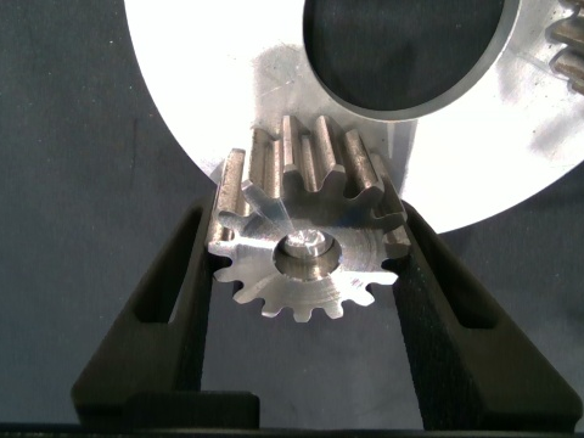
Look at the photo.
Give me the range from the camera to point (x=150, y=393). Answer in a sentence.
That's 2.4 inches.
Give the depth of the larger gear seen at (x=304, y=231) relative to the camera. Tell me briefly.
4.1 inches, roughly.
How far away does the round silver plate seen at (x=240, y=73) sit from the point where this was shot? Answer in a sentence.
The depth is 4.2 inches.
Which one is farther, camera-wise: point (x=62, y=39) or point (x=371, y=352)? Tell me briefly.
Farther: point (x=371, y=352)
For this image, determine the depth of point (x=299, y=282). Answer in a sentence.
I'd say 4.1 inches.
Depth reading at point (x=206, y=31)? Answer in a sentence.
The depth is 3.9 inches.
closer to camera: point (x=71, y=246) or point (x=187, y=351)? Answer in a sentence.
It looks like point (x=187, y=351) is nearer.
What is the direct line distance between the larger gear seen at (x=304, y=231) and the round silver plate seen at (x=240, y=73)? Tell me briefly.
About 1.8 inches.
